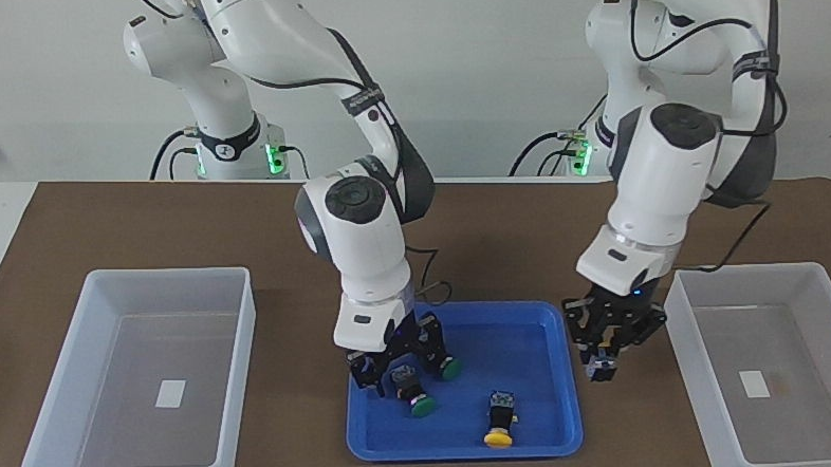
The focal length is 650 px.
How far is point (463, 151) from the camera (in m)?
2.009
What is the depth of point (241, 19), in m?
0.728
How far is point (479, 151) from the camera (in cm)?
201.0
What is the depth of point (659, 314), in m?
1.067
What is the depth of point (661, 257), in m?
1.140
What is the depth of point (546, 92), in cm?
184.5
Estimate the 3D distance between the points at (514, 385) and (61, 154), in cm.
166.4
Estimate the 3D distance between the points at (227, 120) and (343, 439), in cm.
67.5
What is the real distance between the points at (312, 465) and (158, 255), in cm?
49.2
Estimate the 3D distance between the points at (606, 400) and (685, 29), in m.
0.520
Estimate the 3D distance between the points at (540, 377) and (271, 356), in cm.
41.6
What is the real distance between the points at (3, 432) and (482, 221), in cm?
82.3
